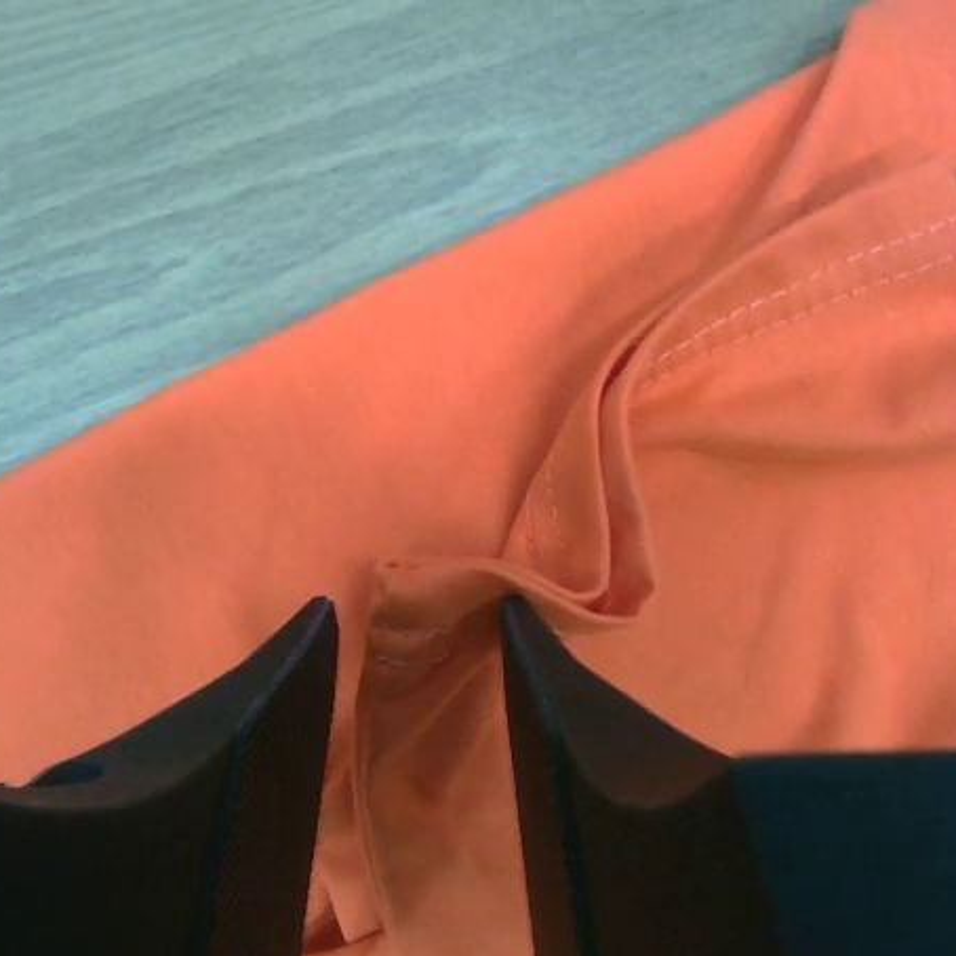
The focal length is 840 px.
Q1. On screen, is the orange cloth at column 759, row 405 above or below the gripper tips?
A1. above

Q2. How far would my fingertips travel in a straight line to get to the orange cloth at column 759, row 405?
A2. approximately 3.0 in

